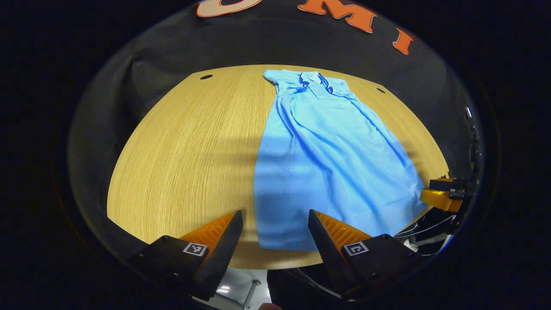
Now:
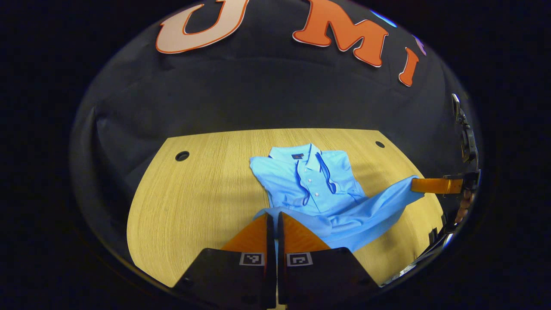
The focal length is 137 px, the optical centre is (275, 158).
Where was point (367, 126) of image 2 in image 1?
[370, 78]
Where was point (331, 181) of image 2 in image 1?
[329, 87]
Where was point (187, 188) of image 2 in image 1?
[209, 89]
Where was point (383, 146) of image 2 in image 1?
[384, 92]
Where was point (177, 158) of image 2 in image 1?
[201, 78]
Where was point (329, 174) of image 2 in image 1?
[327, 84]
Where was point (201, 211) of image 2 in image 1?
[219, 96]
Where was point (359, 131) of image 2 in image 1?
[362, 79]
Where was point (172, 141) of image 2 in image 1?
[199, 72]
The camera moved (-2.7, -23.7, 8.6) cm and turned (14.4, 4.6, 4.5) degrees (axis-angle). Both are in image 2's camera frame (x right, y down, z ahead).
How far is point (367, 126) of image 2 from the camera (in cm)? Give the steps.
Same point in image 1: (370, 78)
Lens distortion: too large to triangulate
Depth ≈ 58.9 cm
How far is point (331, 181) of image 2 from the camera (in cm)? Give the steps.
Same point in image 1: (329, 87)
Lens distortion: too large to triangulate
Depth ≈ 34.7 cm
